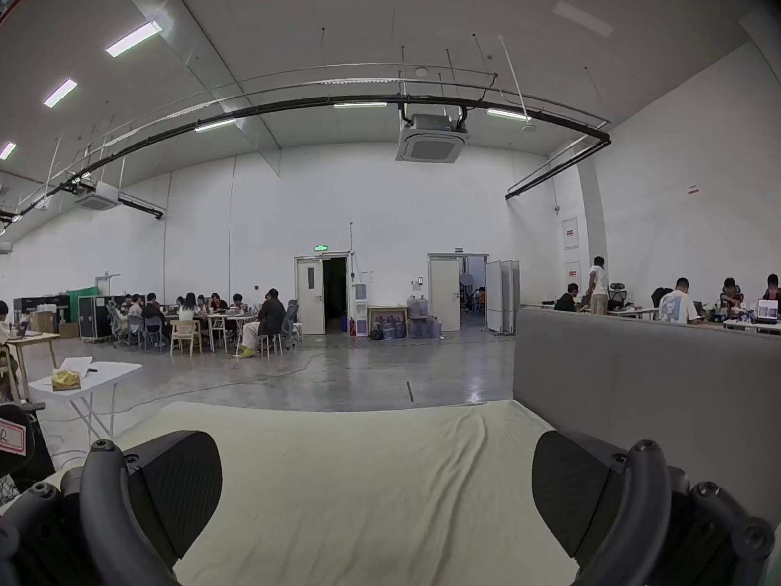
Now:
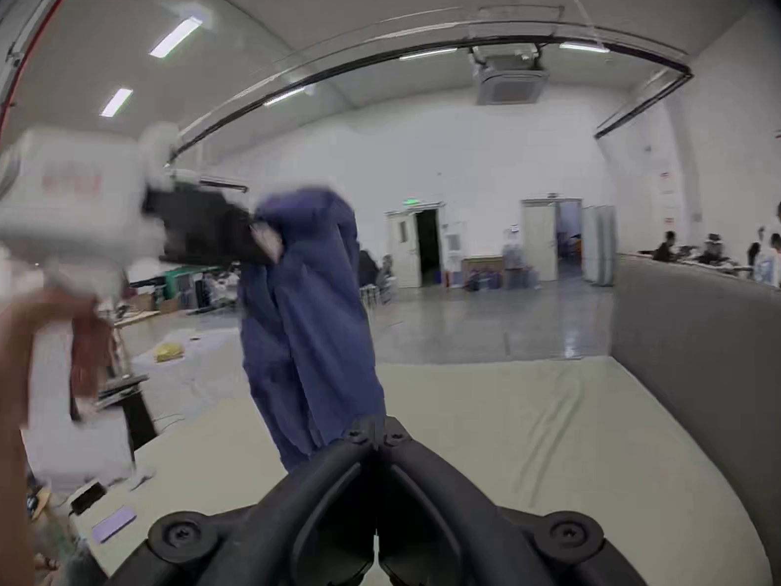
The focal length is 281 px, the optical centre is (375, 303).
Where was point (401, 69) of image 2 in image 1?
[331, 116]
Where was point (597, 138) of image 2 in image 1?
[507, 199]
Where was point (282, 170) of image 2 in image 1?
[199, 201]
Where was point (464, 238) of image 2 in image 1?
[370, 288]
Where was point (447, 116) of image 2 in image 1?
[367, 168]
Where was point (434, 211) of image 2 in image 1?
[342, 259]
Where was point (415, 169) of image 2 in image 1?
[329, 216]
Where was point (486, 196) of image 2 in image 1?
[395, 248]
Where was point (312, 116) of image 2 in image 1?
[238, 150]
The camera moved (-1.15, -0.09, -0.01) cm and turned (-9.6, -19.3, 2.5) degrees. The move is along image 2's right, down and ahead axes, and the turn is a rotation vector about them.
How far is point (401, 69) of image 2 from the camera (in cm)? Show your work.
Same point in image 1: (331, 116)
Lens distortion: too large to triangulate
Depth by eye ≈ 506.1 cm
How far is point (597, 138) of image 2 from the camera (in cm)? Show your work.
Same point in image 1: (507, 199)
Lens distortion: too large to triangulate
Depth by eye ≈ 507.2 cm
